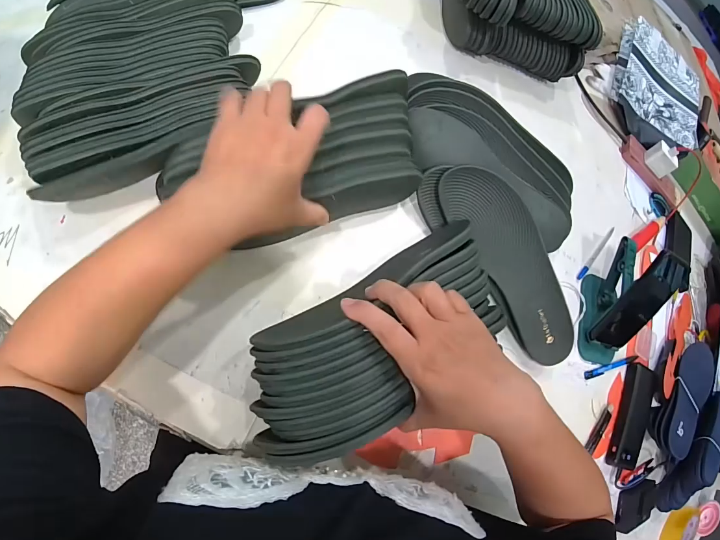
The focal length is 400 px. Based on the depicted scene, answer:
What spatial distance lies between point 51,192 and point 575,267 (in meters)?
0.658

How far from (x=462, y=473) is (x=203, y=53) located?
56.5cm

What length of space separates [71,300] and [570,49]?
0.754 m

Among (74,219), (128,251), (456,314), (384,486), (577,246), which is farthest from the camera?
(577,246)

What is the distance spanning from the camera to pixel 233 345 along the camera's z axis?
0.378 meters

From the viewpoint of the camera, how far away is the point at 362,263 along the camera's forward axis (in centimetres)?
43.4

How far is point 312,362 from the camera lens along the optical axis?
0.990ft

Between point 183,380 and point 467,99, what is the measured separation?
1.524 feet

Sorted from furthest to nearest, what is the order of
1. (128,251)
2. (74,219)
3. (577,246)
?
(577,246) → (74,219) → (128,251)

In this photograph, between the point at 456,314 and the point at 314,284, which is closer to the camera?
the point at 456,314

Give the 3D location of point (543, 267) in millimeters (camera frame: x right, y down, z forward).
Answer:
(221, -4, 440)

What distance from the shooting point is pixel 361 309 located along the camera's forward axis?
317mm

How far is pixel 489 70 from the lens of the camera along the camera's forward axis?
0.573m

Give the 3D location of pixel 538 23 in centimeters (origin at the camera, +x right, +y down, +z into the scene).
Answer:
(29.2, -36.2, 47.5)

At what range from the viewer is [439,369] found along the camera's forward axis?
296mm

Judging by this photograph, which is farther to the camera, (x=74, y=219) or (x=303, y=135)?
(x=74, y=219)

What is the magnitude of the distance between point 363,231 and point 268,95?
0.191 meters

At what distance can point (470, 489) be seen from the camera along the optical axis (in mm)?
403

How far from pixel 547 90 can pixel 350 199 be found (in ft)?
1.499

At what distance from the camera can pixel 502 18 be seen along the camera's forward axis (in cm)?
45.1

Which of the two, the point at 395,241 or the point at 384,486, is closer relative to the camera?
the point at 384,486

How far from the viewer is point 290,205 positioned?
12.06 inches

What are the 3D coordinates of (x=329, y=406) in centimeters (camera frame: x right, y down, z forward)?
(-2.1, 10.6, 29.8)
